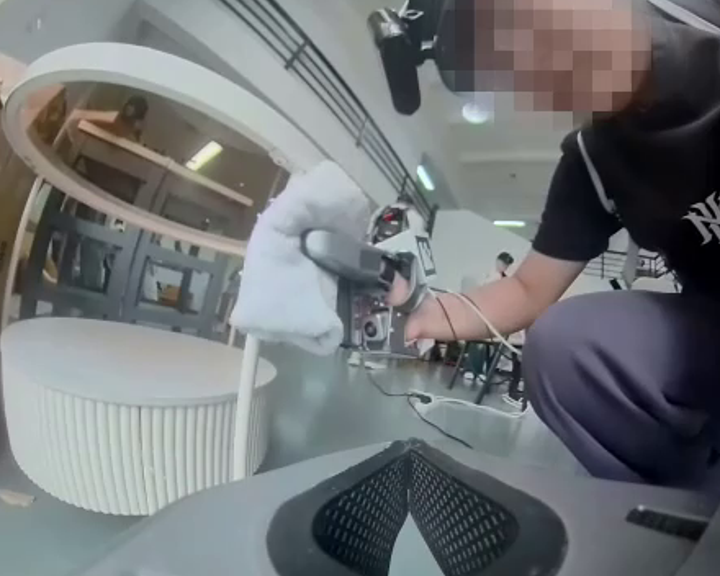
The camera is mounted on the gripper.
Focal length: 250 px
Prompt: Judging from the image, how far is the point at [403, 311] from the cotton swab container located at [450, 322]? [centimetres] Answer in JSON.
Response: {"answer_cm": null}

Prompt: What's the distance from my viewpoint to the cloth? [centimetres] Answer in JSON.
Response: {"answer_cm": 19.1}

